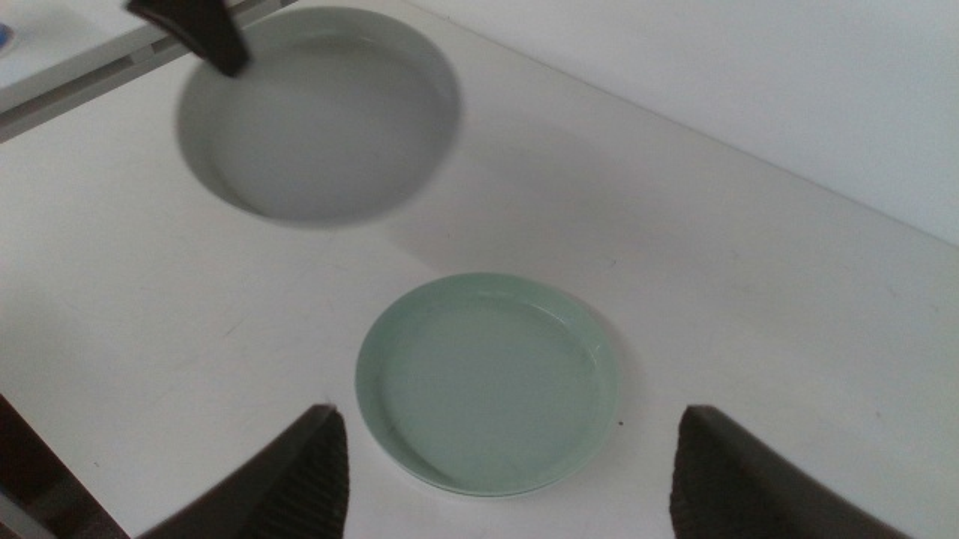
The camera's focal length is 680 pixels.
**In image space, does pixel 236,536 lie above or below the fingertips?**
Below.

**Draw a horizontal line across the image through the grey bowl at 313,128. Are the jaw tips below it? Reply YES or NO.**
YES.

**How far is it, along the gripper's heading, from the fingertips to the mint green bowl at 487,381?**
Approximately 33.1cm.

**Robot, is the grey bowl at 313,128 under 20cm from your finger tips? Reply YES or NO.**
NO.

